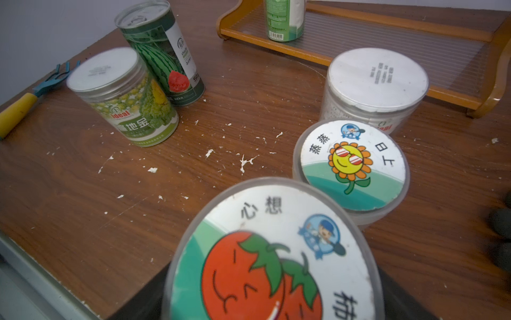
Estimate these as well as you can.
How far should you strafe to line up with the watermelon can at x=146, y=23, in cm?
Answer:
left by 15.2 cm
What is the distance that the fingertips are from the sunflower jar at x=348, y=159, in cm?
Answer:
9.8 cm
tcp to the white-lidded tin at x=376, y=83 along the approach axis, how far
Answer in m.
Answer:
0.115 m
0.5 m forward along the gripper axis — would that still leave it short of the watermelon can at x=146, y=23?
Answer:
no
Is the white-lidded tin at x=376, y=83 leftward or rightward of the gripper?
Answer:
right
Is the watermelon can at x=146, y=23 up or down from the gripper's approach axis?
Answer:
up
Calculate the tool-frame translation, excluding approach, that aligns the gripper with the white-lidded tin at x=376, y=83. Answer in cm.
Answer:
right by 10.3 cm, up by 7.4 cm
